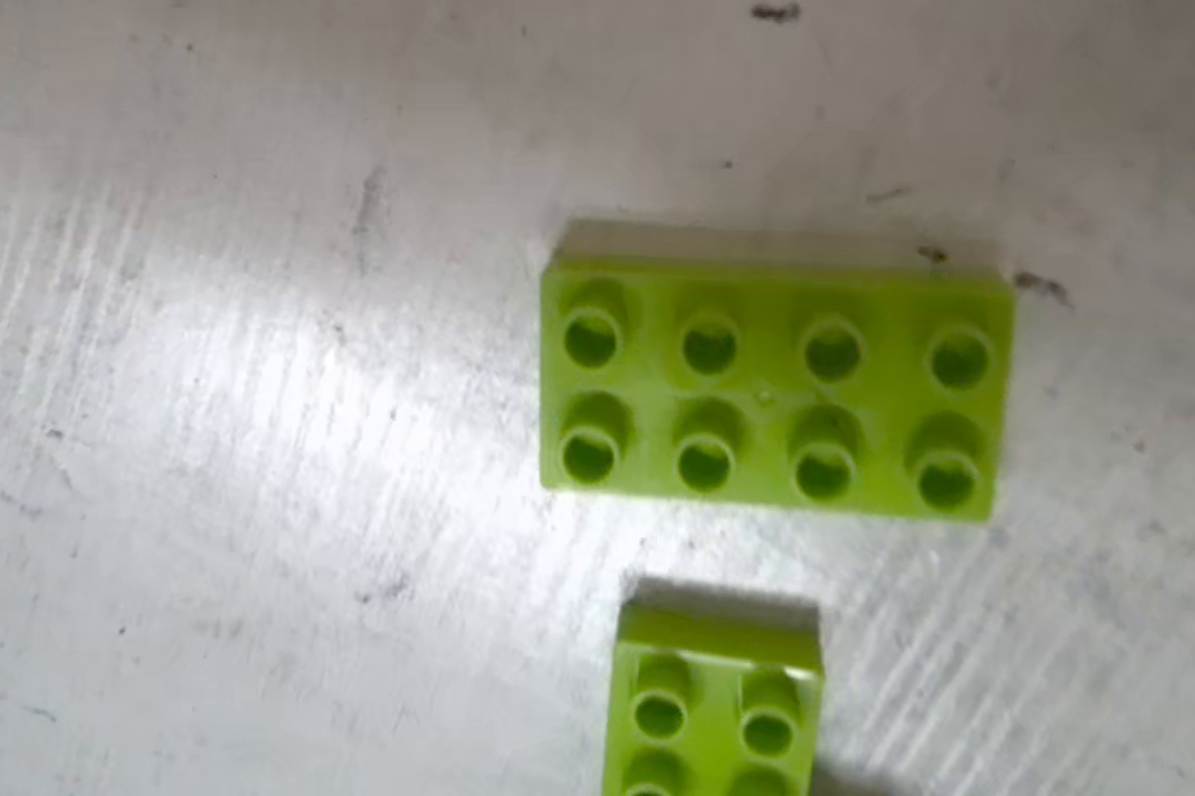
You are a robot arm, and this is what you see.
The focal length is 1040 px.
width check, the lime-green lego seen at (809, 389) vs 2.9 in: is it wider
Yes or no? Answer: no
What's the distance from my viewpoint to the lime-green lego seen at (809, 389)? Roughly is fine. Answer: 0.14 m
